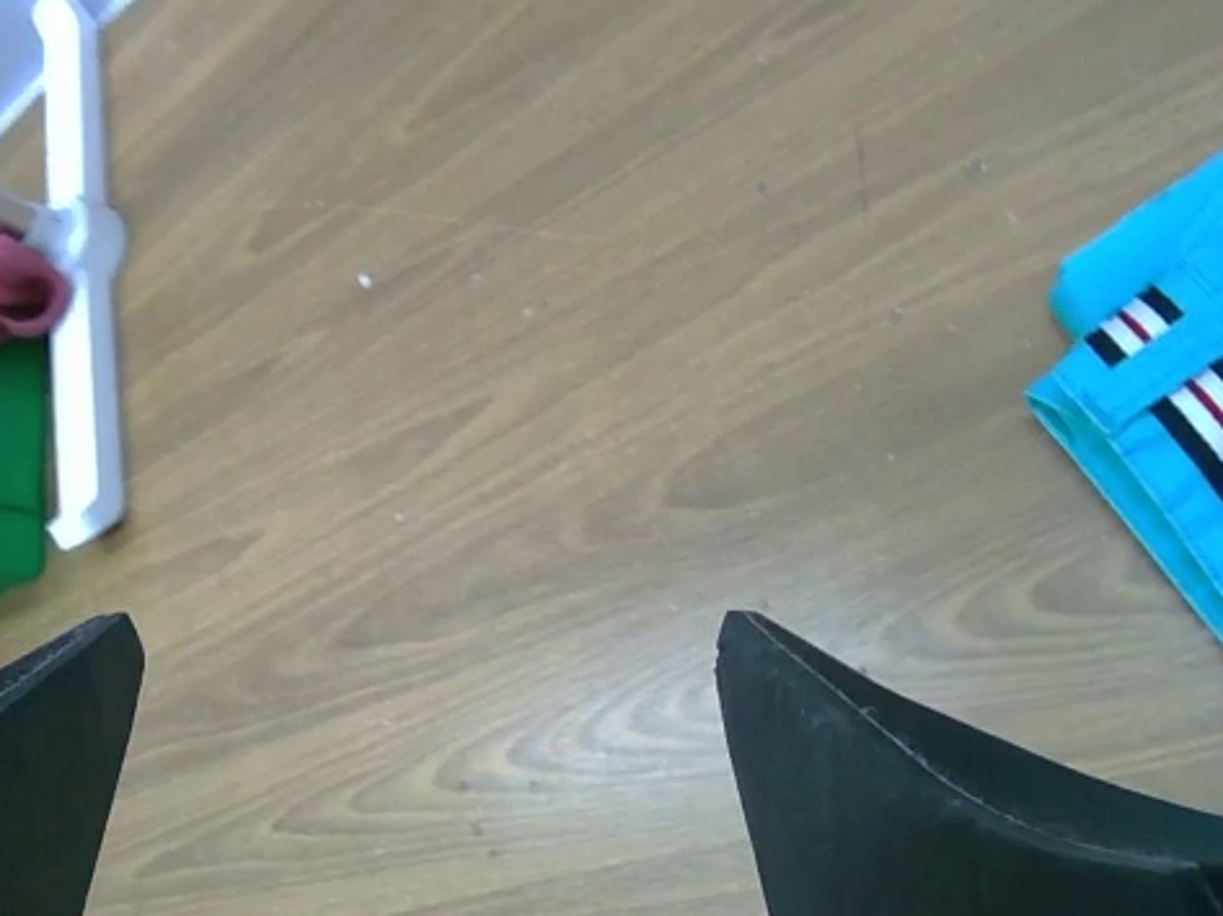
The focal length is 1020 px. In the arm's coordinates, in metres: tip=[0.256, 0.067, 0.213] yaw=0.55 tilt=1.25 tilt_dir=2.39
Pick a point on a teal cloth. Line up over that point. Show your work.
Teal cloth: at (1195, 394)
Going straight down, the gripper lands at: (867, 715)
Gap right in the image ≈ 0.095 m
Gap up in the image ≈ 0.063 m
Image right, in the arm's axes = (cos(yaw), sin(yaw)) = (cos(0.55), sin(0.55)) = (0.853, 0.523)
Image up, in the arm's axes = (-sin(yaw), cos(yaw)) = (-0.523, 0.853)
Move = gap right × image right + gap up × image up = 0.095 × (0.853, 0.523) + 0.063 × (-0.523, 0.853) = (0.048, 0.103) m
Target = tip + move = (0.256, 0.067) + (0.048, 0.103) = (0.304, 0.170) m
Distance to move = √(0.048² + 0.103²) = 0.114 m
Lined up to begin with (within 0.02 m)? 0.114 ≥ 0.02, so no
